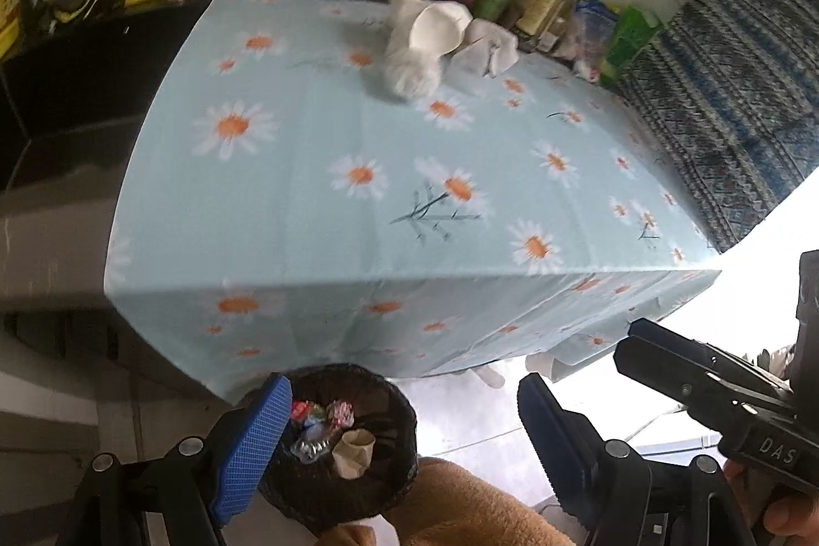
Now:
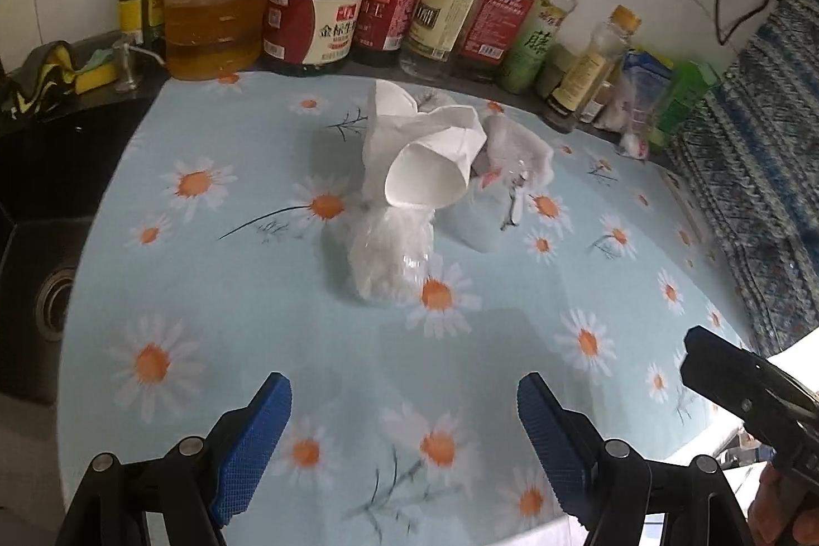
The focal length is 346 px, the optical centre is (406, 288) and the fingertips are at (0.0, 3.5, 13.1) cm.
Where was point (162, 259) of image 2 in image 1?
[240, 75]
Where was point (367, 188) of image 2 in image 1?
[391, 45]
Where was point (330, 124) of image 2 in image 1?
[353, 23]
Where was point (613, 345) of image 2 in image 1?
[577, 170]
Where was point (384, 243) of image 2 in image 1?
[412, 59]
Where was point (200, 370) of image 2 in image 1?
[273, 128]
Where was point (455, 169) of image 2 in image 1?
[454, 27]
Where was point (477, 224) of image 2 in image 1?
[464, 81]
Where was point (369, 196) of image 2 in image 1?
[394, 47]
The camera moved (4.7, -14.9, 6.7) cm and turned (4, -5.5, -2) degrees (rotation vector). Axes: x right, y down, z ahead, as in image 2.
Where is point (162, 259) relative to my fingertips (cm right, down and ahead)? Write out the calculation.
Same point in image 1: (240, 75)
Lens distortion: too large to triangulate
Estimated depth ≈ 18.4 cm
Right of the camera ≈ -16.0 cm
Down from the camera ≈ -1.9 cm
Offset = (right, down, depth) - fingertips = (-16.0, -1.9, 18.4) - (0.0, 3.5, 13.1) = (-16.0, -5.4, 5.3) cm
Is that point where the fingertips would close? no
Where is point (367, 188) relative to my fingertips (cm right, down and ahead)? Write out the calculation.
Same point in image 1: (391, 45)
Lens distortion: too large to triangulate
Estimated depth ≈ 21.9 cm
Right of the camera ≈ -2.6 cm
Down from the camera ≈ -6.5 cm
Offset = (right, down, depth) - fingertips = (-2.6, -6.5, 21.9) - (0.0, 3.5, 13.1) = (-2.6, -10.0, 8.8) cm
Is that point where the fingertips would close? no
